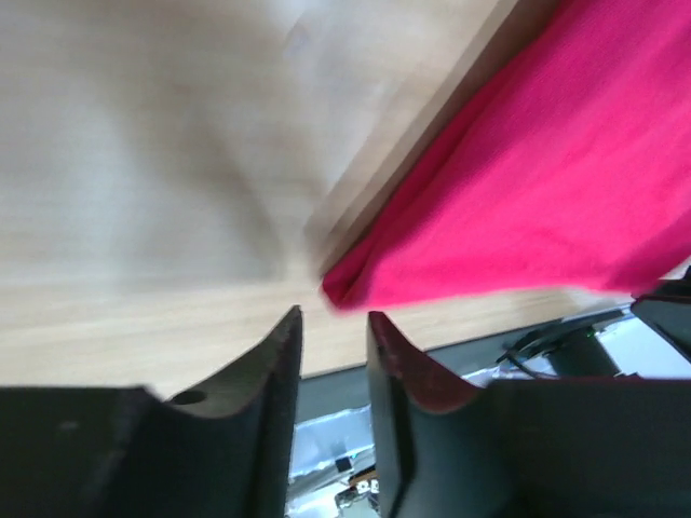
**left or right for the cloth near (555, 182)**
right

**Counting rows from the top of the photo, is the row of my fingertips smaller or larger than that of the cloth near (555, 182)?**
larger

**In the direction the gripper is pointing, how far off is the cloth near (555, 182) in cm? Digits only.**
3.9

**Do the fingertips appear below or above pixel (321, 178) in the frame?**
below

